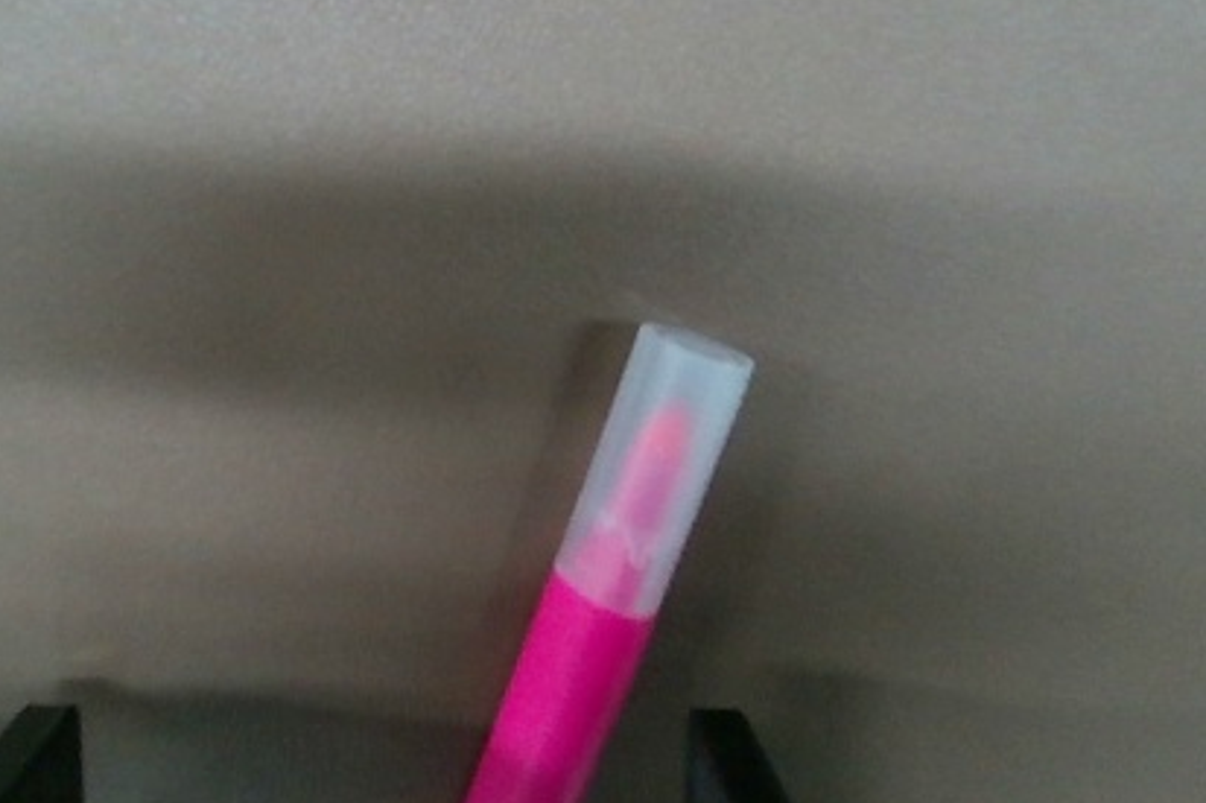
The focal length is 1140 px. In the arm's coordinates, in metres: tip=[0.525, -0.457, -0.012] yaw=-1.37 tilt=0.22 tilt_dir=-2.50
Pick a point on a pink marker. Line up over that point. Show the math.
Pink marker: at (684, 383)
Spot straight below the gripper: (384, 744)
Gap right in the picture ≈ 0.038 m
Gap up in the picture ≈ 0.058 m
Picture right, in the arm's axes = (cos(yaw), sin(yaw)) = (cos(-1.37), sin(-1.37)) = (0.199, -0.980)
Picture up, in the arm's axes = (-sin(yaw), cos(yaw)) = (0.980, 0.199)
Move = gap right * picture right + gap up * picture up = 0.038 * (0.199, -0.980) + 0.058 * (0.980, 0.199) = (0.064, -0.026) m
Target = tip + move = (0.525, -0.457) + (0.064, -0.026) = (0.589, -0.483) m
Distance to move = sqrt(0.064^2 + (-0.026)^2) = 0.069 m
Lined up before moving (within 0.02 m)? 0.069 >= 0.02, so no
